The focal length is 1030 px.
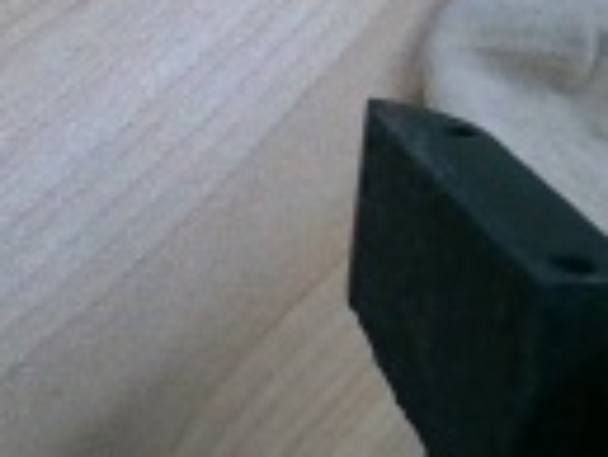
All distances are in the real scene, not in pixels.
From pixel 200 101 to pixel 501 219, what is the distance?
0.276ft

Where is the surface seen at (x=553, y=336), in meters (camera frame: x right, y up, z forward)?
(0.017, -0.007, 0.078)

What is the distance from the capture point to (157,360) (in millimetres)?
142

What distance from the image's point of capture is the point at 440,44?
170mm

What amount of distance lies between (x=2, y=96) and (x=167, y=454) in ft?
0.198

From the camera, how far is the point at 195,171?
0.156m

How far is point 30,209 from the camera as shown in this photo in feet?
0.485

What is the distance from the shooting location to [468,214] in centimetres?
8.6

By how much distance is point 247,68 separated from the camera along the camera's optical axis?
6.52 inches

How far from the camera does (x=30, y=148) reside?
0.152m

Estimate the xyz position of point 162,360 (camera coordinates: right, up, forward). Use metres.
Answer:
(-0.020, -0.018, 0.142)

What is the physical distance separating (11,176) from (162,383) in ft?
0.126

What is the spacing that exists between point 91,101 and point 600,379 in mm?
99

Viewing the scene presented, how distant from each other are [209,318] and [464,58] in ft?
0.194

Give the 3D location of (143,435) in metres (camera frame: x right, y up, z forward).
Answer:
(-0.021, -0.027, 0.137)

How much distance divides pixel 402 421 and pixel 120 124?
0.059 m

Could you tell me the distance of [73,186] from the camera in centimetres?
15.1

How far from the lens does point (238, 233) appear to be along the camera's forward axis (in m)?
0.153
